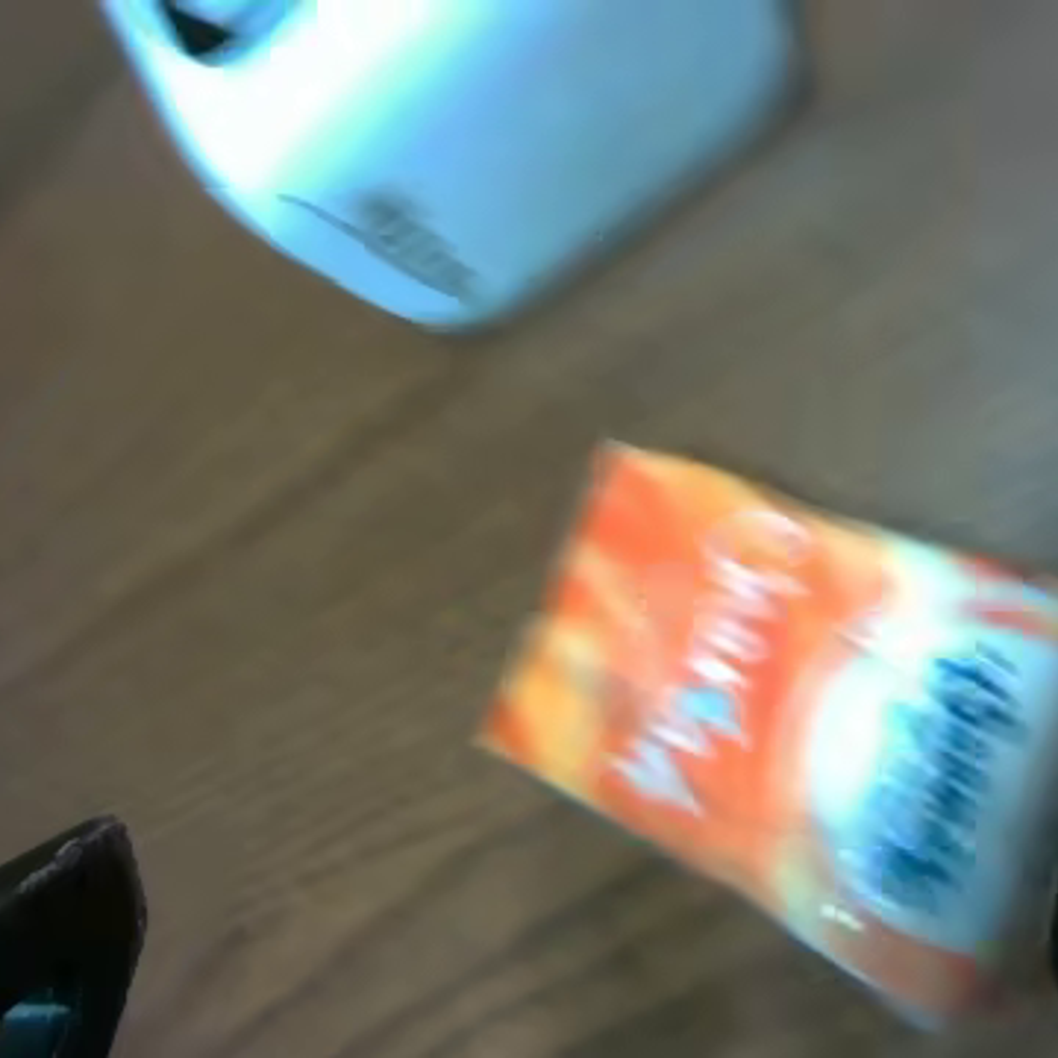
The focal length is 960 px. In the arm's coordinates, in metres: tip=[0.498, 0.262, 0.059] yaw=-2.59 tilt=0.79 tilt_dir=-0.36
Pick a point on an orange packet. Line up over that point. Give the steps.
Orange packet: pixel (792, 706)
Going straight down, the gripper lands at: (716, 835)
Error right in the image ≈ 0.010 m
Error up in the image ≈ 0.016 m
Image right, in the arm's axes = (cos(yaw), sin(yaw)) = (cos(-2.59), sin(-2.59)) = (-0.852, -0.524)
Image up, in the arm's axes = (-sin(yaw), cos(yaw)) = (0.524, -0.852)
Move = error right × image right + error up × image up = 0.010 × (-0.852, -0.524) + 0.016 × (0.524, -0.852) = (0.000, -0.019) m
New position = tip + move = (0.498, 0.262) + (0.000, -0.019) = (0.498, 0.243) m
Distance to move = √(0.000² + (-0.019)²) = 0.019 m
Lined up before the move (within 0.02 m)? 0.019 < 0.02, so yes
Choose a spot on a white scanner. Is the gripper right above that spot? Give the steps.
White scanner: pixel (454, 119)
Going straight down, the gripper lands at: (716, 835)
Error right in the image ≈ -0.039 m
Error up in the image ≈ 0.107 m
Image right, in the arm's axes = (cos(yaw), sin(yaw)) = (cos(-2.59), sin(-2.59)) = (-0.852, -0.524)
Image up, in the arm's axes = (-sin(yaw), cos(yaw)) = (0.524, -0.852)
Move = error right × image right + error up × image up = -0.039 × (-0.852, -0.524) + 0.107 × (0.524, -0.852) = (0.089, -0.071) m
New position = tip + move = (0.498, 0.262) + (0.089, -0.071) = (0.587, 0.191) m
Distance to move = √(0.089² + (-0.071)²) = 0.114 m
Lined up (within 0.02 m)? 0.114 ≥ 0.02, so no
